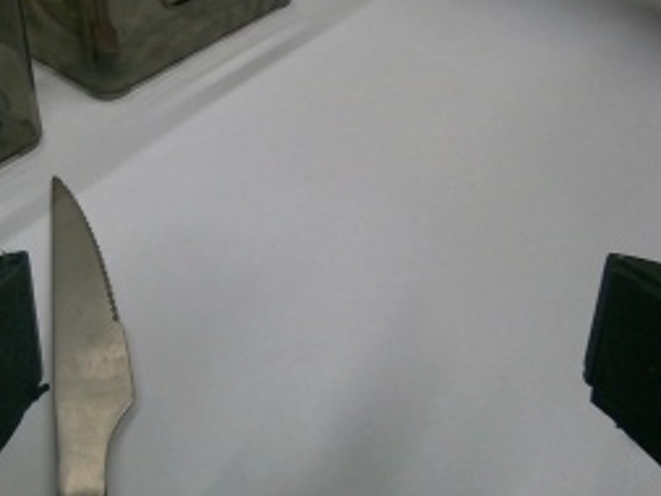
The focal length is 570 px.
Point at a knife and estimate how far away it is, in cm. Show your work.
Pixel: (92, 387)
Opposite edges: (53, 362), (129, 362)
Apparent size = 129 - 53 = 76 px
True size: about 2.1 cm
Depth = focal length * true size / apparent size = 570 * 2.1 / 76 = 15.8 cm
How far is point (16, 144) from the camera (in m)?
0.213
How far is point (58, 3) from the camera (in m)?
0.225
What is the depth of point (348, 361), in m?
0.175
